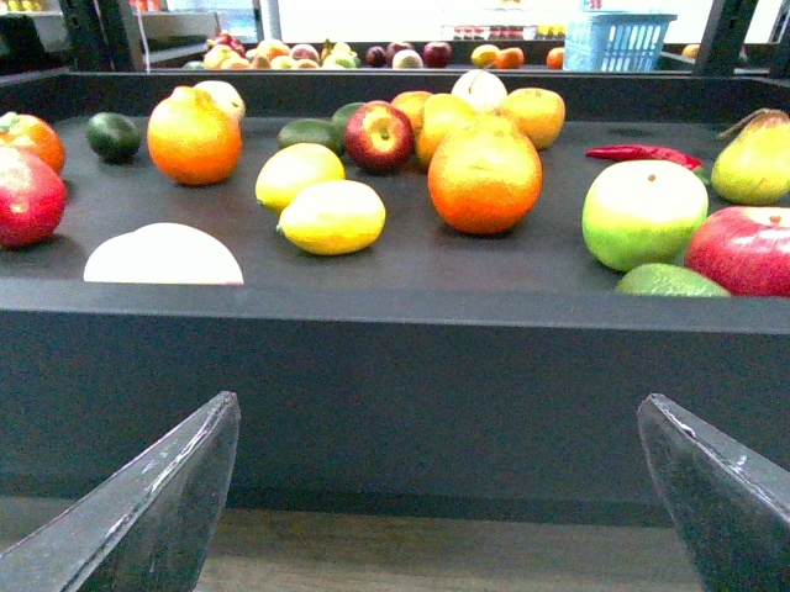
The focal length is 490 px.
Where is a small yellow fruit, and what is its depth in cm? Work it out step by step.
Position in the image: (336, 216)
Edges: (280, 217), (385, 217)
Size in pixels = 385 − 280 = 105 px
Real size ≈ 8.1 cm
Depth = focal length × real size ÷ size in pixels = 490 × 8.1 ÷ 105 = 37.8 cm
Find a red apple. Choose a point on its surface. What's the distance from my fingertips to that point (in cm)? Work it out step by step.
Where the fingertips would meet: pixel (433, 411), depth ≈ 10.0 cm
Red apple: pixel (379, 136), depth ≈ 53.7 cm
Ahead = object depth − fingertip depth = 53.7 − 10.0 = 43.7 cm
Right of the fingertips ≈ -2.5 cm
Down from the fingertips ≈ -20.3 cm
Distance = √(ahead² + right² + down²) = √(43.7² + (-2.5)² + (-20.3)²) = 48.2 cm
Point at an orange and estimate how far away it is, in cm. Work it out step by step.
Position in the image: (193, 136)
Edges: (162, 172), (221, 110)
Size in pixels = √((221 − 162)² + (172 − 110)²) = 86 px
Real size ≈ 9.2 cm
Depth = focal length × real size ÷ size in pixels = 490 × 9.2 ÷ 86 = 52.4 cm
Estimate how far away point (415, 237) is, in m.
0.404
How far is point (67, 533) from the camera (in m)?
0.062
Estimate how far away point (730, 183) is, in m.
0.467
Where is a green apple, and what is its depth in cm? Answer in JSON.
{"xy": [646, 206], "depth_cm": 31.6}
